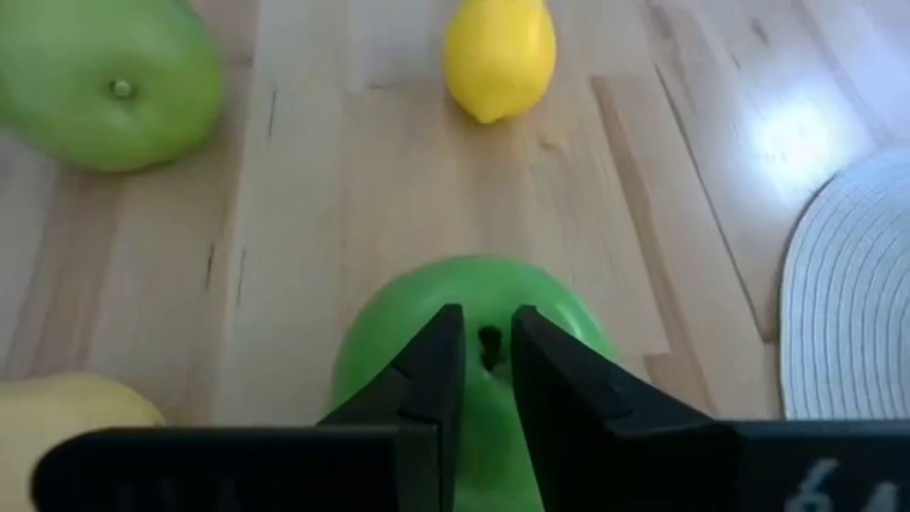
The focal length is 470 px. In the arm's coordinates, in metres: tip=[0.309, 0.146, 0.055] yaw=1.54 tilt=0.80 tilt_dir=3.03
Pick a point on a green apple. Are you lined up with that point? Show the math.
Green apple: at (477, 307)
Going straight down, the gripper lands at: (496, 338)
Gap right in the picture ≈ -0.004 m
Gap up in the picture ≈ 0.008 m
Picture right, in the arm's axes = (cos(yaw), sin(yaw)) = (cos(1.54), sin(1.54)) = (0.031, 1.000)
Picture up, in the arm's axes = (-sin(yaw), cos(yaw)) = (-1.000, 0.031)
Move = gap right · picture right + gap up · picture up = -0.004 · (0.031, 1.000) + 0.008 · (-1.000, 0.031) = (-0.008, -0.004) m
Target = tip + move = (0.309, 0.146) + (-0.008, -0.004) = (0.301, 0.142) m
Distance to move = √((-0.008)² + (-0.004)²) = 0.009 m
Lined up (within 0.02 m)? 0.009 < 0.02, so yes
